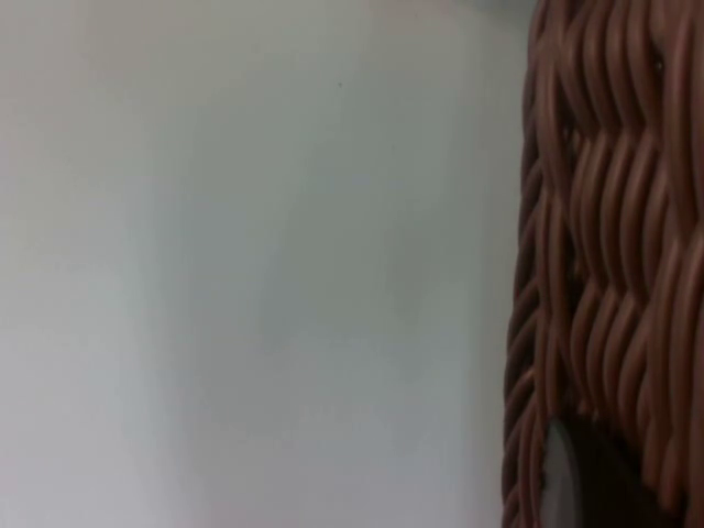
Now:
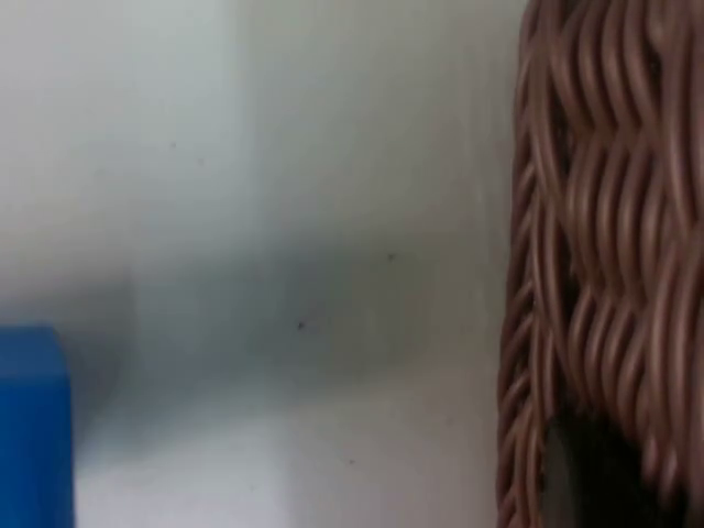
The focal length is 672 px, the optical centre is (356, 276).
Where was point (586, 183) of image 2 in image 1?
moved
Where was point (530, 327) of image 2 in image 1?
moved
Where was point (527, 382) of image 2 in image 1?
moved
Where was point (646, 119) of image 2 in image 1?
moved
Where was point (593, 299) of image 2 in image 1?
moved
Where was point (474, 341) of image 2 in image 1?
out of view
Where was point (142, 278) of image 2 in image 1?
out of view
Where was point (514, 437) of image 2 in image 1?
moved
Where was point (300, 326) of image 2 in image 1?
out of view
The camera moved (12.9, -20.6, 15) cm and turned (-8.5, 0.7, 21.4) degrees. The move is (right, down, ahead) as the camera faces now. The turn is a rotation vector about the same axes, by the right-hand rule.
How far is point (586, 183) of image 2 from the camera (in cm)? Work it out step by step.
Match in image 1: it moved, so can't triangulate
Estimated depth ~ 12.0 cm
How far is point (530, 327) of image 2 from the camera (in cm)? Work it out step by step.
Match in image 1: it moved, so can't triangulate
Estimated depth ~ 14.4 cm
